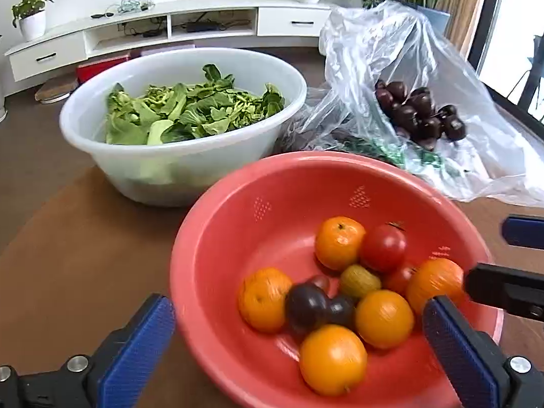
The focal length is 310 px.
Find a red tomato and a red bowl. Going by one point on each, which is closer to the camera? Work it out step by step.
Red tomato: at (384, 245), depth ≈ 19.1 cm
Red bowl: at (261, 216), depth ≈ 22.3 cm
Depths: 19.1 < 22.3
Closer: red tomato
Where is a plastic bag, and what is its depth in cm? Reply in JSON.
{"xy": [389, 43], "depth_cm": 27.9}
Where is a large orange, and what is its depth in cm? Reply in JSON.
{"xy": [331, 354], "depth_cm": 14.8}
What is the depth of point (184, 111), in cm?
25.2
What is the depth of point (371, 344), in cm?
17.7
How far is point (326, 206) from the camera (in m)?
0.244
